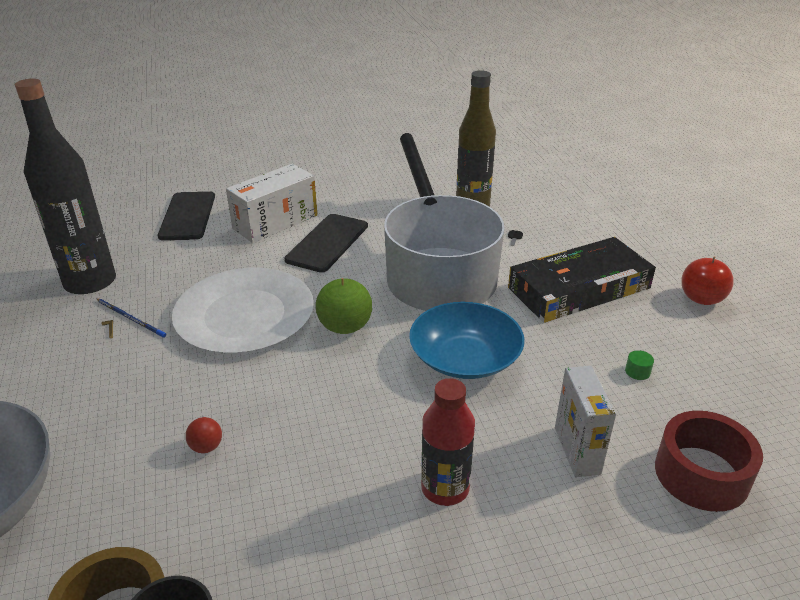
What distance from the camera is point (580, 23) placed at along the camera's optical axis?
212.4 centimetres

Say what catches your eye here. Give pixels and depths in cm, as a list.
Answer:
- pot (441, 236): 114.3 cm
- phone (187, 216): 122.9 cm

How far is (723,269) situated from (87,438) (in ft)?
2.774

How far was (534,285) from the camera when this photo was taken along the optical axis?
3.324 feet

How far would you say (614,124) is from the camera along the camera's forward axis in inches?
60.89

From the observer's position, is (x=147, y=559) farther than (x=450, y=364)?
No

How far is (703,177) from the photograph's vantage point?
1353 mm

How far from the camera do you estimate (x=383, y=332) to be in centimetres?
99.4

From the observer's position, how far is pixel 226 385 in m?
0.911

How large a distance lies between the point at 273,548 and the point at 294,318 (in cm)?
35.4

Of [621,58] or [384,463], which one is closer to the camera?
[384,463]

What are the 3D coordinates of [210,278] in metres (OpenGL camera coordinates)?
(-0.278, 0.031, -1.072)

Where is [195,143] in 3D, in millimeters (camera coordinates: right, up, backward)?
(-413, 316, -1478)

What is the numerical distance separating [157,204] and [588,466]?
0.869 metres

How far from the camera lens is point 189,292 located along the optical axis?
1045 mm

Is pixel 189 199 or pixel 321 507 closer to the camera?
pixel 321 507

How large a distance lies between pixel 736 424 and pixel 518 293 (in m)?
0.354

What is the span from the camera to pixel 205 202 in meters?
1.267
